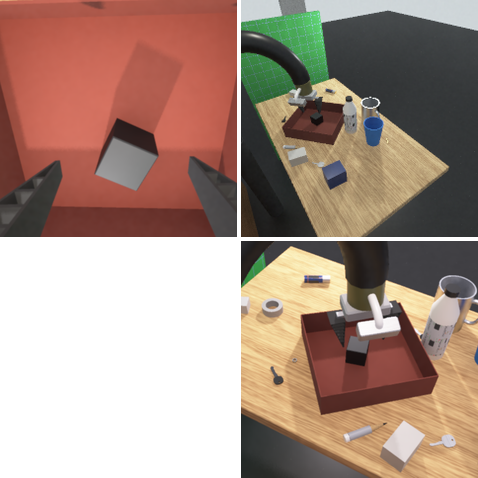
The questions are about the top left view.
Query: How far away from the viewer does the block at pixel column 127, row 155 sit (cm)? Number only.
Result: 16.3
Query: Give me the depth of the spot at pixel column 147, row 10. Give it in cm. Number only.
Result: 13.9
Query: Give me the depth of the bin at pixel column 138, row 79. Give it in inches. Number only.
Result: 7.1
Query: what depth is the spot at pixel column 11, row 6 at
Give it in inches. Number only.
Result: 4.6
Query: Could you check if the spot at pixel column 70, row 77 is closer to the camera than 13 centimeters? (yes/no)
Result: no
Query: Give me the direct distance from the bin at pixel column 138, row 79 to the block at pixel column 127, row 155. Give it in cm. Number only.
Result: 7.5
